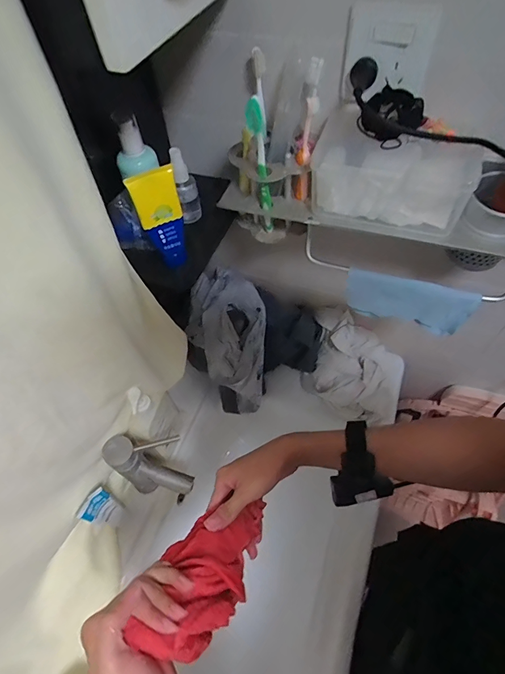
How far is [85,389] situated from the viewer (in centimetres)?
46.3

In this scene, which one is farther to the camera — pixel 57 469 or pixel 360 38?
pixel 57 469

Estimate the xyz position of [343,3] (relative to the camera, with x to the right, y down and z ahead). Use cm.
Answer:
(9.4, -34.5, 38.9)

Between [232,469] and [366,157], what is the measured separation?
396 millimetres

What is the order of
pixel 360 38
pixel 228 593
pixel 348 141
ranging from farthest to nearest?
pixel 348 141
pixel 360 38
pixel 228 593

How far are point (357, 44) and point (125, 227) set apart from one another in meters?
0.343

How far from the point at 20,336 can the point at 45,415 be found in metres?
0.115

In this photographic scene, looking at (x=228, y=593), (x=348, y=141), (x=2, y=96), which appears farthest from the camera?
(x=348, y=141)

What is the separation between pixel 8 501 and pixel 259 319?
19.22 inches

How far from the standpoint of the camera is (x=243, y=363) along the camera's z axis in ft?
2.428

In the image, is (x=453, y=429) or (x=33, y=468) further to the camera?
(x=33, y=468)

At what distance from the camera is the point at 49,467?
44.5 cm

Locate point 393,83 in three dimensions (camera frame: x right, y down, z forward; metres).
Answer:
(0.157, -0.283, 0.419)

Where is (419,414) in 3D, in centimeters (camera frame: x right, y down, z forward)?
(39.1, 18.1, 87.9)

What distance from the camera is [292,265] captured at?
685 mm

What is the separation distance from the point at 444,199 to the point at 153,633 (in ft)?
1.680

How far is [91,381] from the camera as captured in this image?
0.466m

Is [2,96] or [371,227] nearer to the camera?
[2,96]

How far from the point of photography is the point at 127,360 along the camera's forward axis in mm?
512

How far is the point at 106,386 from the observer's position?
1.636 feet

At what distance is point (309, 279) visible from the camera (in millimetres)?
688

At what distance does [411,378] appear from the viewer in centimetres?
82.5

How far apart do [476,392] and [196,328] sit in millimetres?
584
